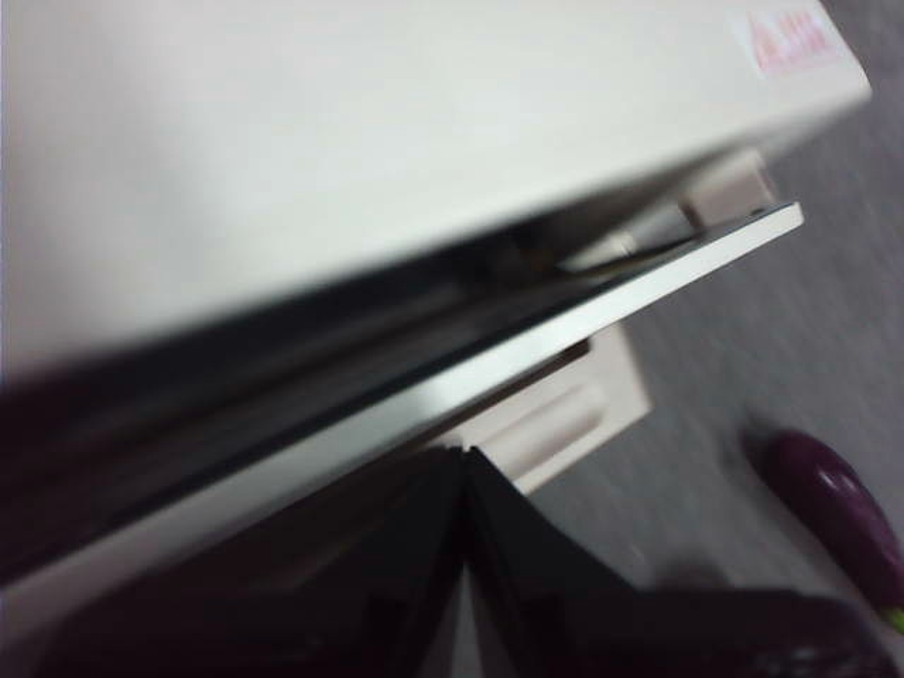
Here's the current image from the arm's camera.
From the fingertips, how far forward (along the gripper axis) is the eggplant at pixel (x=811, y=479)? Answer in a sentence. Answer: Measured along the approach axis, the fingertips are short of the eggplant at pixel (x=811, y=479) by 0.249 metres.
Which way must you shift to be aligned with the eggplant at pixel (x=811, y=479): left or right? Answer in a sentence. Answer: To grasp the eggplant at pixel (x=811, y=479), the jaws have to slide right.
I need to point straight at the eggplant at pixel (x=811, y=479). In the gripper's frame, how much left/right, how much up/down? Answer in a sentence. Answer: Aligning the claw with the eggplant at pixel (x=811, y=479) in the gripper frame takes 0.221 metres right and 0.157 metres down.
